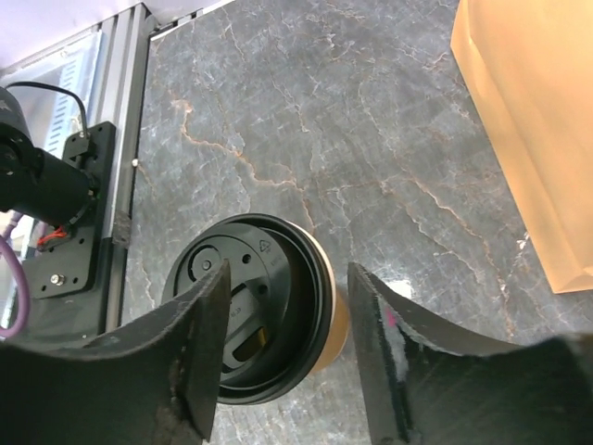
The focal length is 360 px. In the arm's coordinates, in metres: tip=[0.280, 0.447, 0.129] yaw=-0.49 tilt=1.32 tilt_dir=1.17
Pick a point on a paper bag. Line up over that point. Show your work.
Paper bag: pixel (523, 53)
Going straight down, the gripper lands at: (297, 280)
Gap right in the picture: about 0.106 m
Gap up in the picture: about 0.087 m
Picture right, in the arm's axes = (cos(yaw), sin(yaw)) = (cos(-0.49), sin(-0.49)) = (0.882, -0.471)
Picture up, in the arm's axes = (-sin(yaw), cos(yaw)) = (0.471, 0.882)
Move = gap right * picture right + gap up * picture up = 0.106 * (0.882, -0.471) + 0.087 * (0.471, 0.882) = (0.134, 0.027) m
Target = tip + move = (0.280, 0.447) + (0.134, 0.027) = (0.414, 0.474) m
Length of the move = sqrt(0.134^2 + 0.027^2) = 0.137 m
Already lined up (within 0.02 m)? 0.137 >= 0.02, so no
